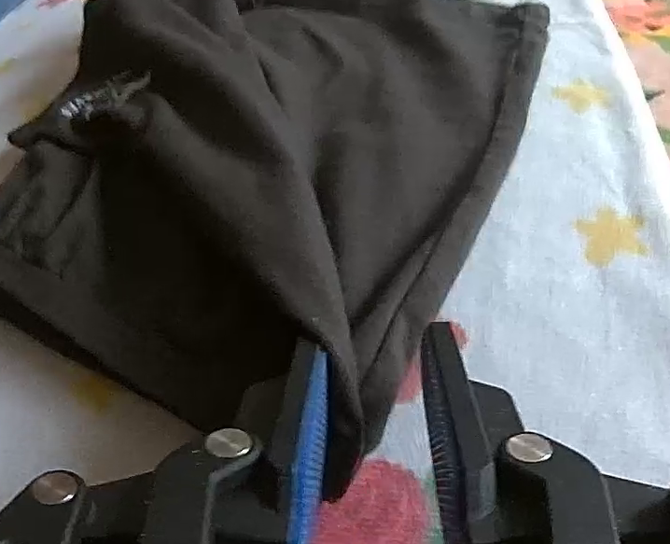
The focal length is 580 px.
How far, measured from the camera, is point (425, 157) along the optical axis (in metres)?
0.20

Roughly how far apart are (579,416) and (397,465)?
4.5 cm

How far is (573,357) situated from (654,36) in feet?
2.61

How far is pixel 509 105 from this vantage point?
0.21 meters

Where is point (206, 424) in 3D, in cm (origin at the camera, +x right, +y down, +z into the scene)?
(-3.1, 3.8, 13.5)

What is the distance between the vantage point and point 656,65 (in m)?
0.66

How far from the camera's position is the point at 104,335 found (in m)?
0.15

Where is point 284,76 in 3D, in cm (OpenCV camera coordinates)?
(-2.3, -8.6, 24.4)

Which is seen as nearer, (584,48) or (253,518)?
(253,518)

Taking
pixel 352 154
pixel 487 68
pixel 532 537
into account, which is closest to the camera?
pixel 532 537

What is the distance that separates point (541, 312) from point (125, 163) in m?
0.14

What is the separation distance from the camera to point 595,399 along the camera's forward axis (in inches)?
5.13

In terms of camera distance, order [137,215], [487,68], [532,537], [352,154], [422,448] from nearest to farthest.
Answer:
1. [532,537]
2. [422,448]
3. [137,215]
4. [352,154]
5. [487,68]

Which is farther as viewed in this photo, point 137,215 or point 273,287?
point 137,215

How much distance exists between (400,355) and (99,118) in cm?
15.0

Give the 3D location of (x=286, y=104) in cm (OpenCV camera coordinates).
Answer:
(-2.0, -6.8, 22.6)

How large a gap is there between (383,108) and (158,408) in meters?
0.14

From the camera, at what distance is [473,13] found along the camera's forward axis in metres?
0.26

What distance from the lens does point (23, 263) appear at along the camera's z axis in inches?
6.68

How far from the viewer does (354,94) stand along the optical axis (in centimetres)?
23.1

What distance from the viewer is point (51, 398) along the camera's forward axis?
0.15 metres

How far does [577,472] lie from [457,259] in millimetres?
95

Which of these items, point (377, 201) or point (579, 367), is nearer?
point (579, 367)
